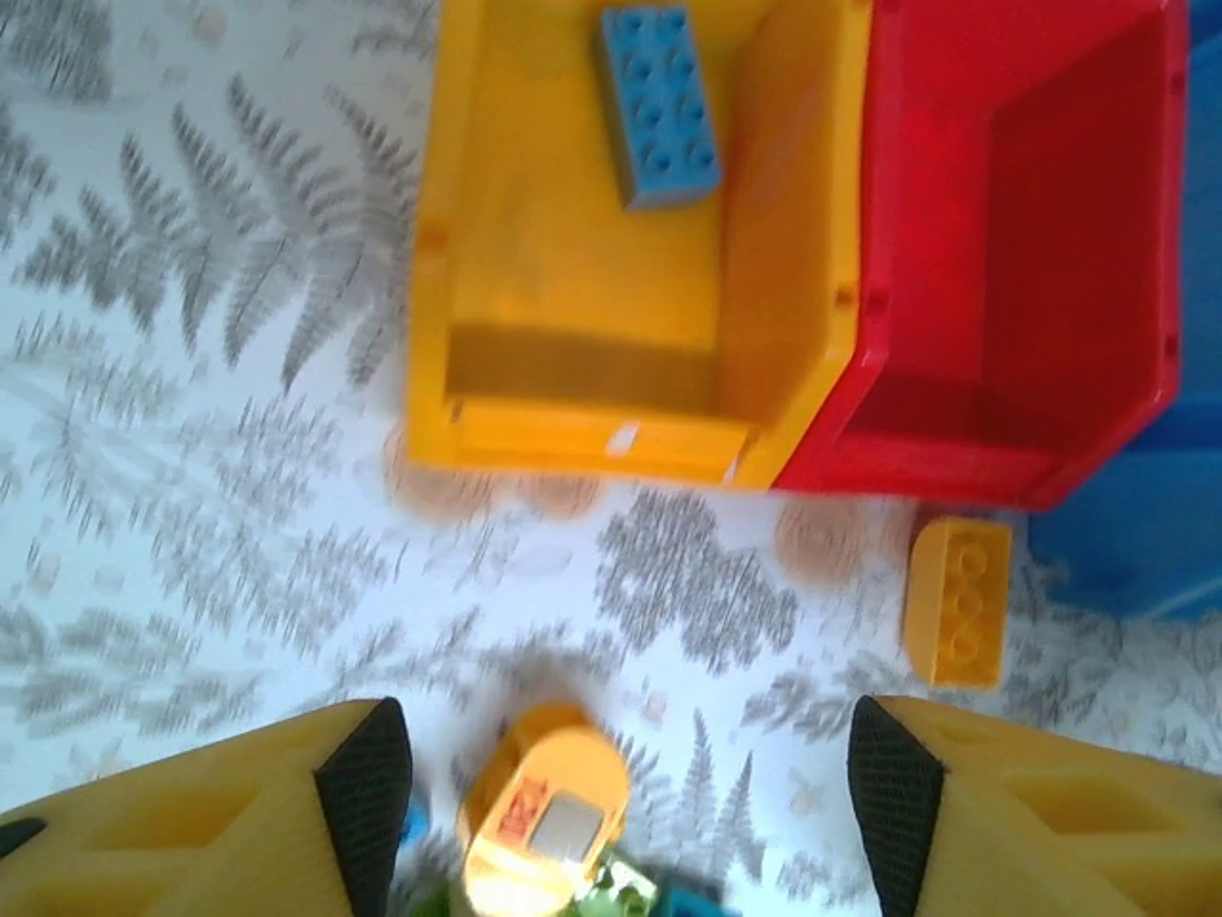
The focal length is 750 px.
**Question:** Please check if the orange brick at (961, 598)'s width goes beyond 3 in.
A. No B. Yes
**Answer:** A. No

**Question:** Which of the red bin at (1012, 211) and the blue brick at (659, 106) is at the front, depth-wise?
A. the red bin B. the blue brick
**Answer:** B. the blue brick

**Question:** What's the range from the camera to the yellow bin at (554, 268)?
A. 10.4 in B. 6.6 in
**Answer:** A. 10.4 in

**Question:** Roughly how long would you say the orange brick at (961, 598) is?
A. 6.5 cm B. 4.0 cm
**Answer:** A. 6.5 cm

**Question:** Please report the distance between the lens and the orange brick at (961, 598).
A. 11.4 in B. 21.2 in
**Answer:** A. 11.4 in

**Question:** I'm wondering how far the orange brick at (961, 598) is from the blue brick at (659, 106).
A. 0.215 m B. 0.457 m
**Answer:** A. 0.215 m

